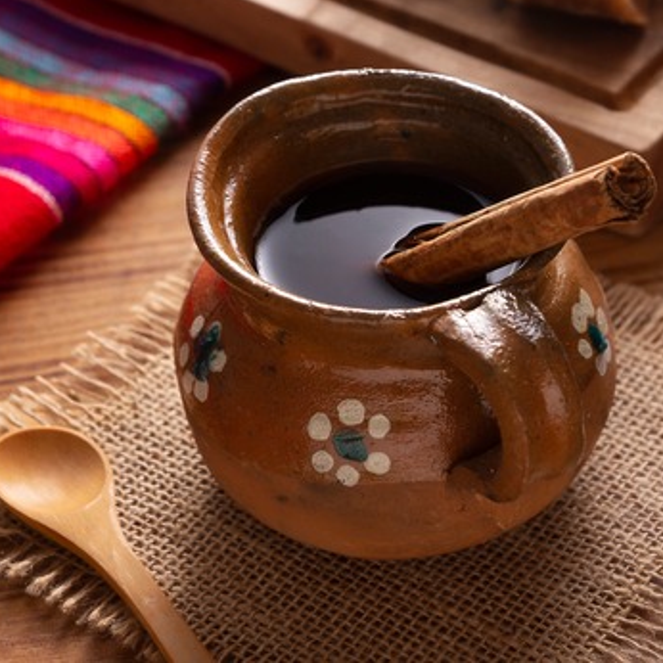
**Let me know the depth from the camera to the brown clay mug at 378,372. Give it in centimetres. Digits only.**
51.8

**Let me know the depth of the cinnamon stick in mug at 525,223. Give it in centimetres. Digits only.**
50.6

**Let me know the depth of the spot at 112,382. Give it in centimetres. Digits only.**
61.3

